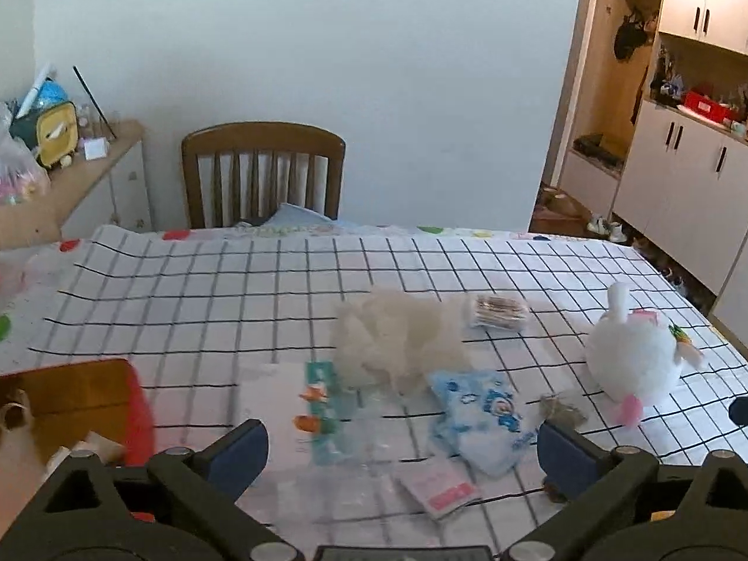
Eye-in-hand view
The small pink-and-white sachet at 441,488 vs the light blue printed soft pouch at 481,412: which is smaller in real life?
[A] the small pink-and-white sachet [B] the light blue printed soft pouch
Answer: [A] the small pink-and-white sachet
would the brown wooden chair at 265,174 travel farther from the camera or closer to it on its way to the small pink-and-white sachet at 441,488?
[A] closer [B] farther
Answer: [A] closer
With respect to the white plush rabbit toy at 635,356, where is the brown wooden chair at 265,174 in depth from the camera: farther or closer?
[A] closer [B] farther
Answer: [B] farther
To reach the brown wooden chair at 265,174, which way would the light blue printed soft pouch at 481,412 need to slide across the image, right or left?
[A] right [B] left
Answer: [B] left
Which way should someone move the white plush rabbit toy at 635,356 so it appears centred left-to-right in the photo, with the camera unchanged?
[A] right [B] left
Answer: [B] left
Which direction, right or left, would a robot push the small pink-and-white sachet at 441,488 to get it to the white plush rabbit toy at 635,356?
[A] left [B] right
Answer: [B] right
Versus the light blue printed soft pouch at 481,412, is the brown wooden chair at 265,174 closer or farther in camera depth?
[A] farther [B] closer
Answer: [A] farther
